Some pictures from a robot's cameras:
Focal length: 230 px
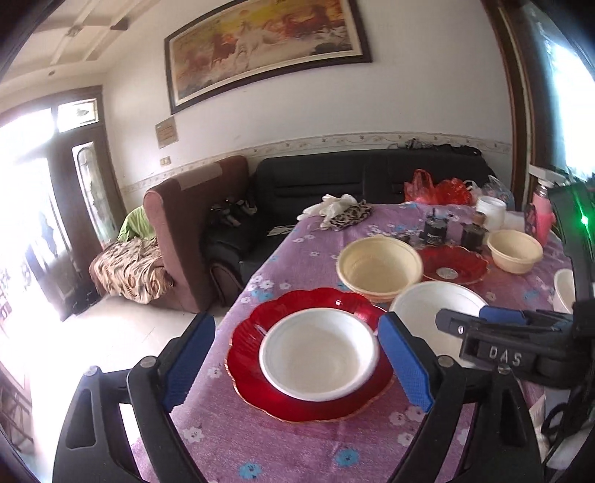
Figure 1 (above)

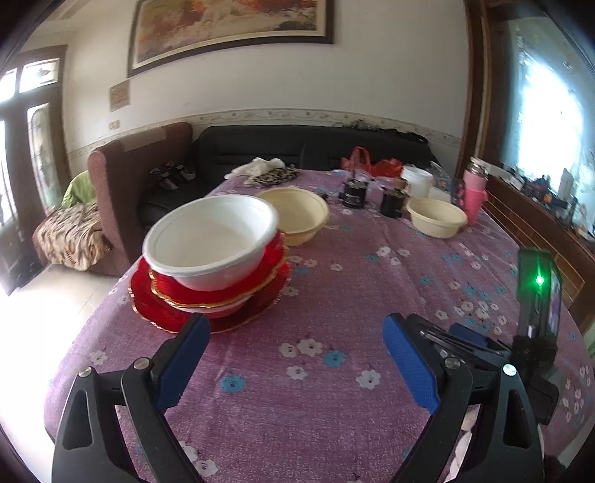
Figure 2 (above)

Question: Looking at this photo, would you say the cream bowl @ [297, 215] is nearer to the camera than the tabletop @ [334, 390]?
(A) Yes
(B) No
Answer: (B) No

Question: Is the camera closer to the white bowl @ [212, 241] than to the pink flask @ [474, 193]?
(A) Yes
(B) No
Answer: (A) Yes

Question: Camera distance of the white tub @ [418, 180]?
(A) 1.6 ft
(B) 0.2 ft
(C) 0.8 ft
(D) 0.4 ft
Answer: (A) 1.6 ft

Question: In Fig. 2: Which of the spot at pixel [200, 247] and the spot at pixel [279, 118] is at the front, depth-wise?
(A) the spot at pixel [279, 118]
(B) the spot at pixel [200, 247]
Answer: (B) the spot at pixel [200, 247]

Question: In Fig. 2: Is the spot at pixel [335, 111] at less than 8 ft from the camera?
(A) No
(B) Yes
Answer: (B) Yes

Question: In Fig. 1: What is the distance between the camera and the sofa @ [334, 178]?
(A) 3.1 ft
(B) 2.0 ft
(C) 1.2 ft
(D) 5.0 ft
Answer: (D) 5.0 ft

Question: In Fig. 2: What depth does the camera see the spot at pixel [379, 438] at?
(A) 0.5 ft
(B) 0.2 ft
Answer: (A) 0.5 ft

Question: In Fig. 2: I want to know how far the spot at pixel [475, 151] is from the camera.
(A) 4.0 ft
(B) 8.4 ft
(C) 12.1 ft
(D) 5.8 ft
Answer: (A) 4.0 ft

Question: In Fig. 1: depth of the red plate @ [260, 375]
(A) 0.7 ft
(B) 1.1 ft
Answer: (A) 0.7 ft

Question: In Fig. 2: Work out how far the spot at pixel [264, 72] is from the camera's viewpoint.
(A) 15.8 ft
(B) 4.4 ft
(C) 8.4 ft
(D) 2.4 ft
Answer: (B) 4.4 ft

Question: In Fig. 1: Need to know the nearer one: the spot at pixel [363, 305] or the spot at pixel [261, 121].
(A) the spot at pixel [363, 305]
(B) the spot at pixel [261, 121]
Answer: (A) the spot at pixel [363, 305]

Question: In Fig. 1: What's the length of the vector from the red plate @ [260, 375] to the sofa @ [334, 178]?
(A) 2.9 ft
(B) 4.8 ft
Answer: (B) 4.8 ft

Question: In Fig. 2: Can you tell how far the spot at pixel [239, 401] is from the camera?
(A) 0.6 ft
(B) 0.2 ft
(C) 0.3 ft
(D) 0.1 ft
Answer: (A) 0.6 ft

